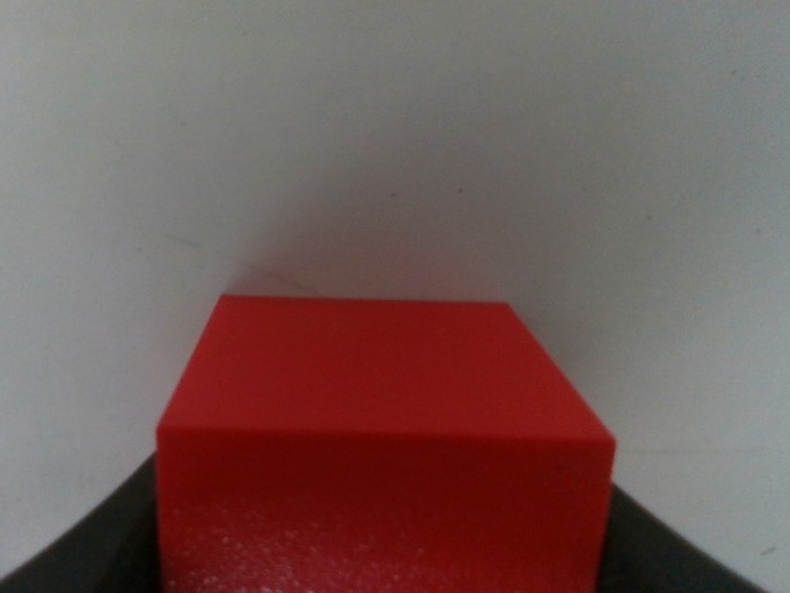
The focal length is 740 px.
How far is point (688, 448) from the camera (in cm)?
12.8
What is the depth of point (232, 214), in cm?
11.9
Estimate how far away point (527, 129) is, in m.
0.116
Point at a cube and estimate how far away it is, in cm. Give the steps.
Position in the image: (384, 443)
Edges: (158, 443), (613, 443)
Size in the image = 613 - 158 = 455 px
Real size ≈ 5.0 cm
Distance = focal length * real size / size in the image = 740 * 5.0 / 455 = 8.1 cm
